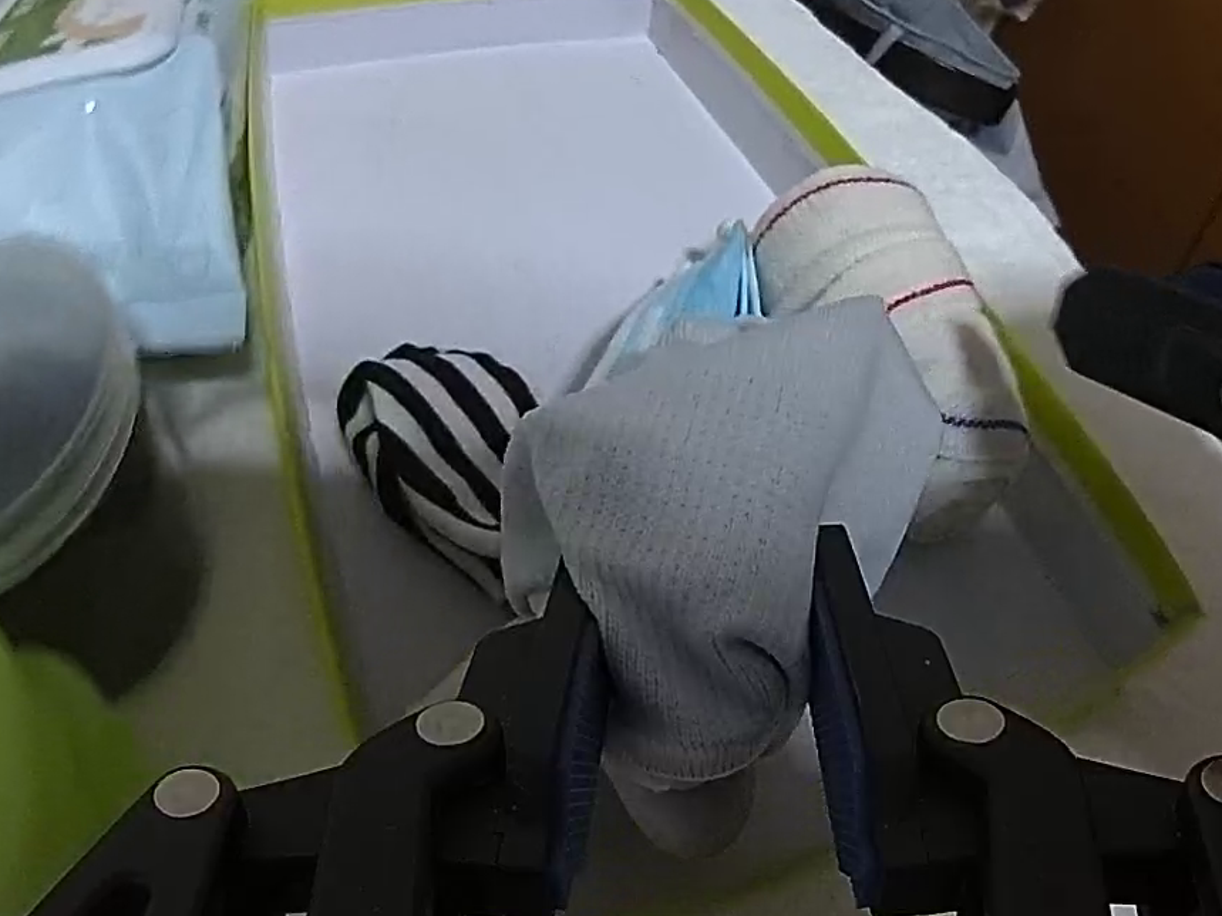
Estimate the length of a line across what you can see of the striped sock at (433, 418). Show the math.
Physical span ≈ 3.6 cm
Endpoints: (411, 535), (447, 350)
Span in pixels = √((447 − 411)² + (535 − 350)²) = 188 px
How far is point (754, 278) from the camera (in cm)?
18.4
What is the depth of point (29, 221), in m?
0.141
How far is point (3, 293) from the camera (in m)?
0.118
